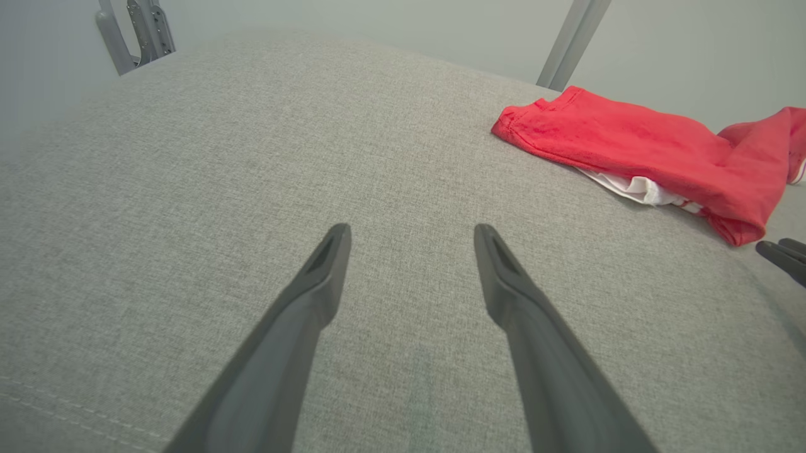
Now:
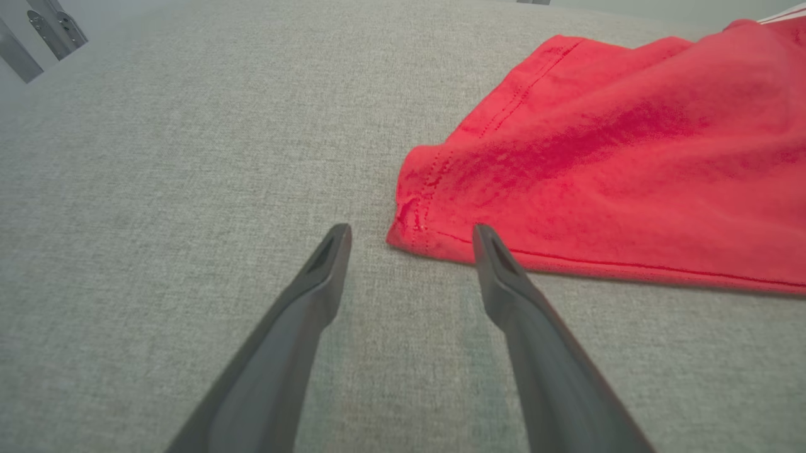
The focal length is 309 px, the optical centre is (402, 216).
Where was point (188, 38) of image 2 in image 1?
[292, 59]
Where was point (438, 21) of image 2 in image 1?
[473, 86]
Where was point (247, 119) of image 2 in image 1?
[336, 122]
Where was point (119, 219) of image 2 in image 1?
[249, 162]
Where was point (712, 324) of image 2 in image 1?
[618, 301]
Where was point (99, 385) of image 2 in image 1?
[231, 251]
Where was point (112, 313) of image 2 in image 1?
[243, 213]
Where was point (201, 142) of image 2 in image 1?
[305, 129]
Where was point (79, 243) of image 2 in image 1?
[221, 170]
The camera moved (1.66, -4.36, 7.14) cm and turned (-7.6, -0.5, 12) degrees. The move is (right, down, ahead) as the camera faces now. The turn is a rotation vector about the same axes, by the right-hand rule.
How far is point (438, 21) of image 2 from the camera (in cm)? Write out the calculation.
In image 1: (473, 86)
Lens distortion: small
Without the rotation = (473, 86) rotated by (7.6, 0.5, -12) degrees = (446, 21)
Shift in x = 446 − 438 = 8 px, too small to triangulate
Depth ≈ 25.9 cm
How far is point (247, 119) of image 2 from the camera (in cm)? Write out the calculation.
In image 1: (336, 122)
Lens distortion: small
Without the rotation = (336, 122) rotated by (7.6, 0.5, -12) degrees = (312, 92)
Shift in x = 312 − 247 = 65 px
Pixels from centre = 312 − 402 = -90 px
Depth = (focal length × move right − pixels from centre × move ahead) / shift = (309 × 1.66 − (-90) × 7.14) / 65 = (512.94 − (-642.6)) / 65 = 1155.54 / 65 = 17.8 cm
